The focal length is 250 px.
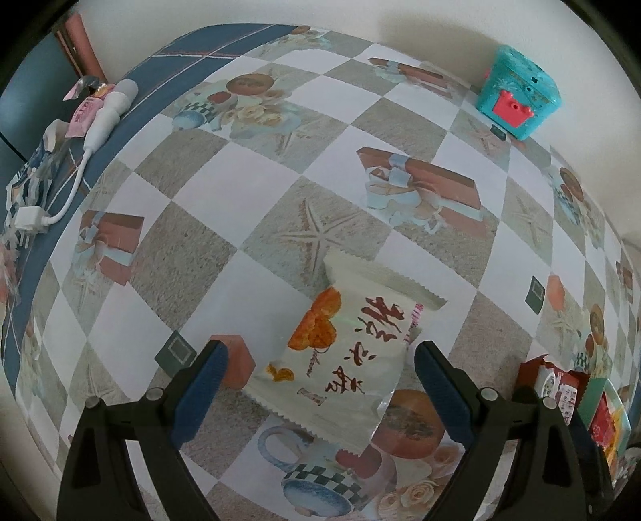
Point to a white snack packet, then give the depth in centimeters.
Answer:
[344,352], 10.4 centimeters

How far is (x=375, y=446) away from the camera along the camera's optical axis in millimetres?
108

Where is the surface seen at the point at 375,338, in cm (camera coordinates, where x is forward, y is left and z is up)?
(10.5, -2.5, -2.8)

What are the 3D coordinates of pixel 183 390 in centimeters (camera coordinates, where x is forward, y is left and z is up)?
(7.0, 4.7, -4.0)

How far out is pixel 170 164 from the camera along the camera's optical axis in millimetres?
151

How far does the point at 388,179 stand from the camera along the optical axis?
0.149 m

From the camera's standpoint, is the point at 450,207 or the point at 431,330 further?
the point at 450,207

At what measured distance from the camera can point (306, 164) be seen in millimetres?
151

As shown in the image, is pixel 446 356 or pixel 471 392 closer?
pixel 471 392

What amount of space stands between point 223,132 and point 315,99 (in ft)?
0.271

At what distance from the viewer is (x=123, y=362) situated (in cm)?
11.3

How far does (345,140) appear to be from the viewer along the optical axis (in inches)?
6.20

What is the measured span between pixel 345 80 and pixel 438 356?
0.242 meters

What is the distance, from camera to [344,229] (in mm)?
139

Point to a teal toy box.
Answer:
[517,96]

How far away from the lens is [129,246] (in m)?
0.133

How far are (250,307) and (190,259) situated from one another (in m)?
0.048

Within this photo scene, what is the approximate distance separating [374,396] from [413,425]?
0.040 m

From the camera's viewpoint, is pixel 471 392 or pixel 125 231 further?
pixel 125 231
